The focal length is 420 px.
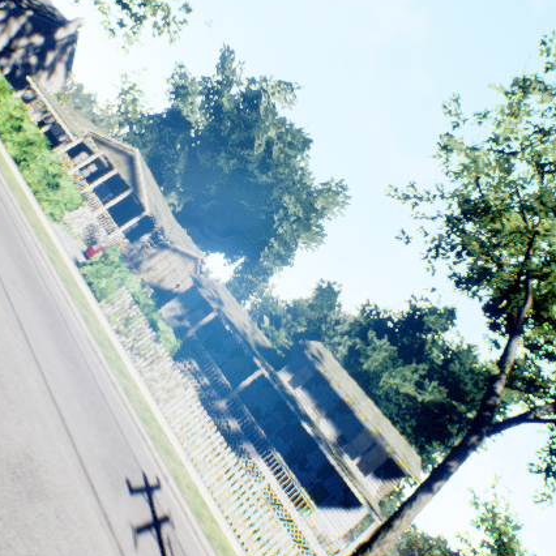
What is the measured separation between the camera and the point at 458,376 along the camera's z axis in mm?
47157

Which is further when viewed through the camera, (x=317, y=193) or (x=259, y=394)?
(x=317, y=193)

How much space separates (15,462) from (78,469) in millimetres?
1623

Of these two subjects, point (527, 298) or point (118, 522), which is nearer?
point (118, 522)

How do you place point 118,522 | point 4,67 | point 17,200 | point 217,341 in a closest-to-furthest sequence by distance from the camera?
point 118,522
point 17,200
point 217,341
point 4,67

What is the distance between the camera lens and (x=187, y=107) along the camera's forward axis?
6253 cm

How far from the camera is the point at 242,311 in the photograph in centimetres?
3879

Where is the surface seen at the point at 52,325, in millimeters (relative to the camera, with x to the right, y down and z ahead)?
(-5424, 1112, 9751)

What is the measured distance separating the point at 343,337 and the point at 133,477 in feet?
144

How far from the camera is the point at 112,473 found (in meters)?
7.80

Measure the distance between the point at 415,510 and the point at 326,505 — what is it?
16.3 meters

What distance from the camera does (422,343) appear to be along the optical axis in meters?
50.9

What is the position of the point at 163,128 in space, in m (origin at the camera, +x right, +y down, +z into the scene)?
(-19.73, -25.77, 67.95)

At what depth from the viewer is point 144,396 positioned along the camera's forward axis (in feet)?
43.8

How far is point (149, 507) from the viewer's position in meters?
8.45

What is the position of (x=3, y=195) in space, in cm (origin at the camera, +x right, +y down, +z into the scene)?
(-944, -285, 1335)

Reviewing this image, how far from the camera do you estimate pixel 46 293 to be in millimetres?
10916

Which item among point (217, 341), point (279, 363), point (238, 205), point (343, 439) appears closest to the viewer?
point (343, 439)

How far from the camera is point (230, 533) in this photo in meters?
12.6

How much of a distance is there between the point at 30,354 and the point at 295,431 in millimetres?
25591

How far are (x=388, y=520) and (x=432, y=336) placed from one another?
38.5 meters

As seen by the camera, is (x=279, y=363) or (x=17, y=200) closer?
(x=17, y=200)

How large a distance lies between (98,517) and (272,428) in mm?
25923
